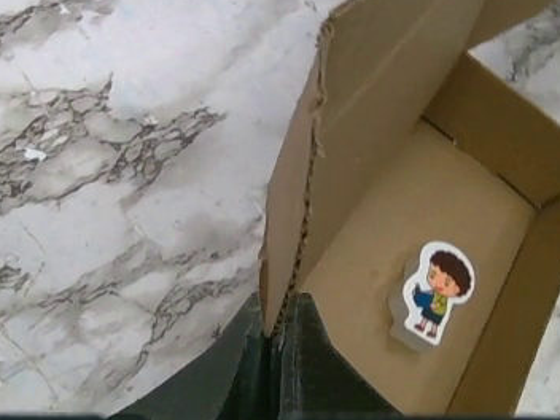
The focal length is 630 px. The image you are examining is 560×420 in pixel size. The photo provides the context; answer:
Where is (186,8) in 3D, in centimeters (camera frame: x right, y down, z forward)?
(-5.0, -10.9, 34.5)

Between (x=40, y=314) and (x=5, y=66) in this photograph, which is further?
(x=5, y=66)

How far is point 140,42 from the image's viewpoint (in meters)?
0.33

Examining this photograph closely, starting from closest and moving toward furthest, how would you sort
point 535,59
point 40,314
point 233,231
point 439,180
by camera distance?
1. point 40,314
2. point 233,231
3. point 439,180
4. point 535,59

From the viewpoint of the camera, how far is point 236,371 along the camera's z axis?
9.4 centimetres

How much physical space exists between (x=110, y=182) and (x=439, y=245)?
153mm

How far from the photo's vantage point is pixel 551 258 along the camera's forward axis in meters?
0.29

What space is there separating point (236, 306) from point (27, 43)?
16.2 centimetres

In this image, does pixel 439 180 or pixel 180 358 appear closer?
pixel 180 358

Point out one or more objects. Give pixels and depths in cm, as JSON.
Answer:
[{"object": "box floor", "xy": [492, 223], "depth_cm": 32.6}]

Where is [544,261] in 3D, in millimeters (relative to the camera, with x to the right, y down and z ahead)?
(127, 25, 292)

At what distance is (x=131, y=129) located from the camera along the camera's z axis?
0.30 meters

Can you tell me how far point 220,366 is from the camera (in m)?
0.10

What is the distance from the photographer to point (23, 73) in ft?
0.97

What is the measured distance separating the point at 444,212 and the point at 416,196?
1.8cm

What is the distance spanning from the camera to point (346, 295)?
0.28 m

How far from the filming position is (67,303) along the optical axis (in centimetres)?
25.3

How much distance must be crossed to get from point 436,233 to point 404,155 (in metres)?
0.04
